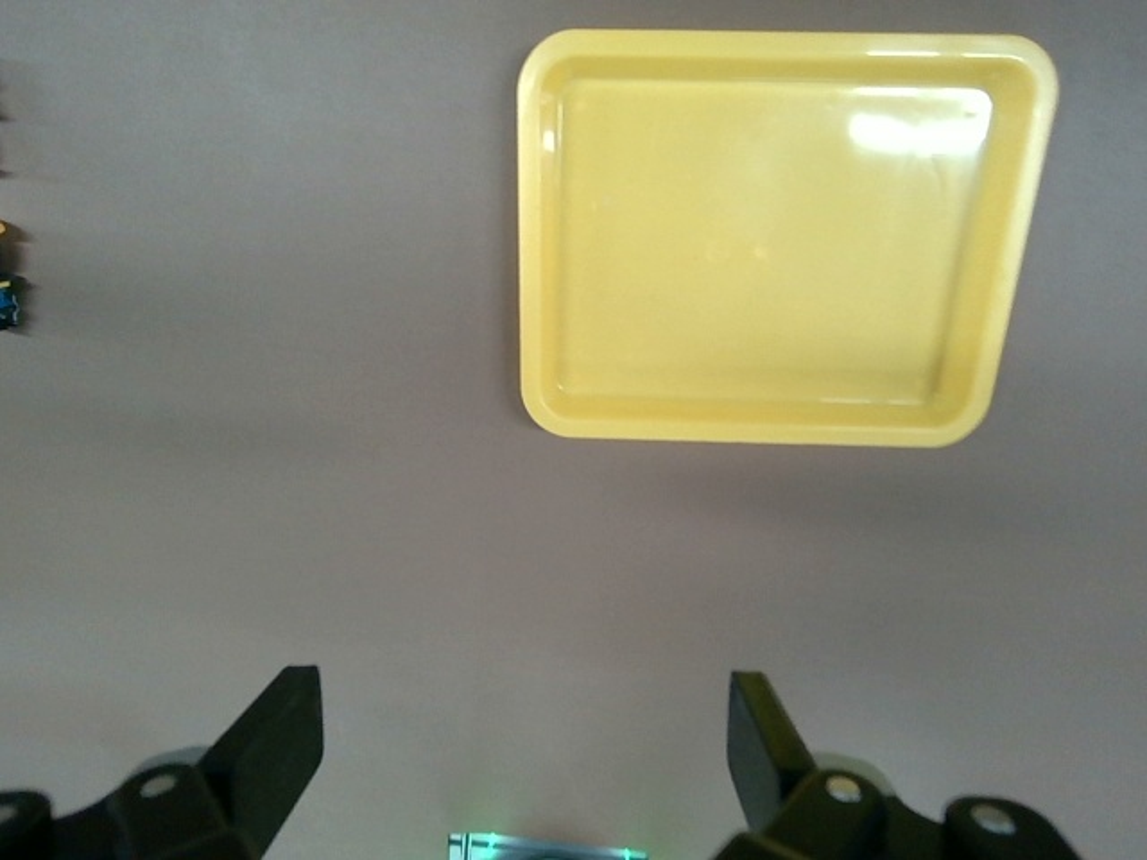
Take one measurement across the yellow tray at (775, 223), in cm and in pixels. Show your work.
Real size: about 33.2 cm
Edge pixels: (520, 234), (1023, 241)
Apparent size = sqrt((1023 - 520)^2 + (241 - 234)^2) = 503 px
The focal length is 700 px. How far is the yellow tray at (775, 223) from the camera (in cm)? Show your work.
Distance from the camera = focal length * real size / apparent size = 700 * 33.2 / 503 = 46.2 cm
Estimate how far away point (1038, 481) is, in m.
0.53
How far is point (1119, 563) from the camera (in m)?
0.55
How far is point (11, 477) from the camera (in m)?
0.56
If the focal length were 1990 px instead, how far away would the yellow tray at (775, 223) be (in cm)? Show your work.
Distance from the camera = focal length * real size / apparent size = 1990 * 33.2 / 503 = 131.3 cm
